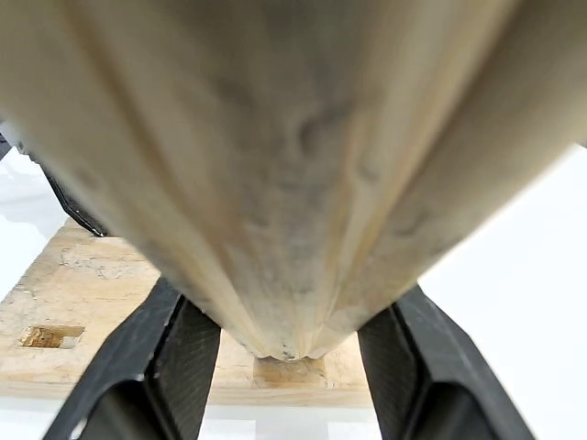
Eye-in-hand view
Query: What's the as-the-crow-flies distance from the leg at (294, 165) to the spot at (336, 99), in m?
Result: 0.010m
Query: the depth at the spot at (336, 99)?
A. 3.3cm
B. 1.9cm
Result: A
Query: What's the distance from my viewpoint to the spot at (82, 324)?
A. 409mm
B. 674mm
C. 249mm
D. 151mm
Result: D
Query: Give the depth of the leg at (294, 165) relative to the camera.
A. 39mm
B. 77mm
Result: A
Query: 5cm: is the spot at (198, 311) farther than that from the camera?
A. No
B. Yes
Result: B
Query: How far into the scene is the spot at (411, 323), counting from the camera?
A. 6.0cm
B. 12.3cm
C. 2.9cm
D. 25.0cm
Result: A
